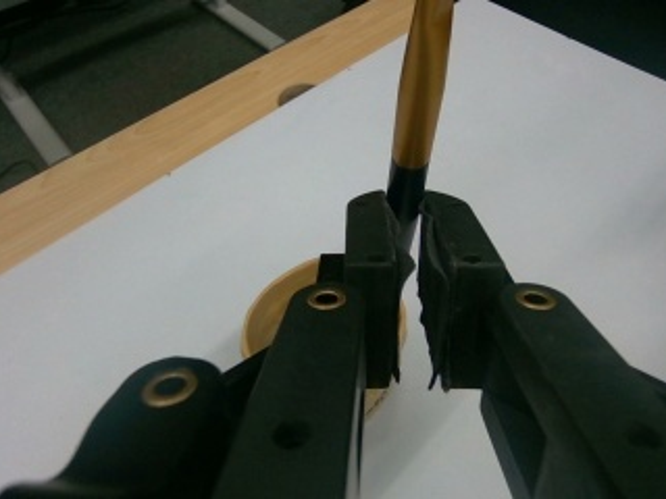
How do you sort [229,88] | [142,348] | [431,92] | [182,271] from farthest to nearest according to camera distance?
[229,88], [182,271], [142,348], [431,92]

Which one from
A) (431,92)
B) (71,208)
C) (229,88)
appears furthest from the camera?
(229,88)

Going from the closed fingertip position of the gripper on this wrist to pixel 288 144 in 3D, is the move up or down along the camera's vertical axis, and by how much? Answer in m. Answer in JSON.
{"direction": "up", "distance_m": 0.083}

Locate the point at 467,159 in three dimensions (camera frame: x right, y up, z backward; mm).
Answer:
(111, 75, -364)

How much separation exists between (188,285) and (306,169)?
12.8 cm

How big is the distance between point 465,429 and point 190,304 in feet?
0.619

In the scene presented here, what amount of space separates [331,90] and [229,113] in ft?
0.325

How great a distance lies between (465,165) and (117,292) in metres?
0.273

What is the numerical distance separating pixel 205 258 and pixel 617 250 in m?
0.293

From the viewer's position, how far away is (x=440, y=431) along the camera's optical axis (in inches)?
9.83

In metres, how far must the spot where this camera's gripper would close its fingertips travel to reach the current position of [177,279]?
0.243

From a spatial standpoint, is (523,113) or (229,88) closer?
(523,113)

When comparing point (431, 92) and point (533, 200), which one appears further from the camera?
point (533, 200)

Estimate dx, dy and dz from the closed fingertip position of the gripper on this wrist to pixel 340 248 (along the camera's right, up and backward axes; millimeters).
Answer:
(-8, -4, -216)

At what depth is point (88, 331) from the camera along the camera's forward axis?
29.9 cm

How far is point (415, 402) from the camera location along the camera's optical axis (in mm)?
260

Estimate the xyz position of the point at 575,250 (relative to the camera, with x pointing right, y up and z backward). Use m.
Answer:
(0.174, -0.001, -0.309)

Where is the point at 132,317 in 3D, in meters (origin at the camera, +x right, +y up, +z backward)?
(-0.129, -0.044, -0.303)

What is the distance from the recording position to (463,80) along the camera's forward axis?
420 millimetres

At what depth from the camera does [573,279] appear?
0.297 m

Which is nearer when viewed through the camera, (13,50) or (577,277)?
(577,277)

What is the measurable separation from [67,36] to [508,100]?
1785 millimetres

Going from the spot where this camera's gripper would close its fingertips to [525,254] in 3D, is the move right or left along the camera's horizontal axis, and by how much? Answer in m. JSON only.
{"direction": "right", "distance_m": 0.123}

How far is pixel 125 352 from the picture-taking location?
29.0 centimetres

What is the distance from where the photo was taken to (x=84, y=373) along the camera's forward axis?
285 millimetres

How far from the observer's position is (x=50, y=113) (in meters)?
1.439

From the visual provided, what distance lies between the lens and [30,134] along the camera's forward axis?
1.360 metres
